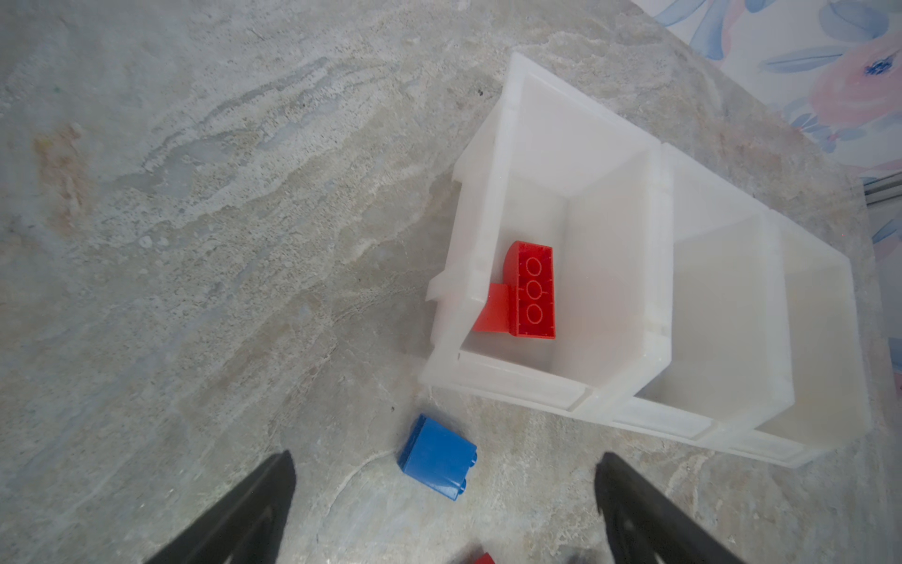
1. is it lined up with the loose blue lego @ [435, 454] within 5 cm or not
no
2. Along the line the hand is pointing, how far ahead of the fingertips does the loose blue lego @ [435, 454] lie?
about 6.2 cm
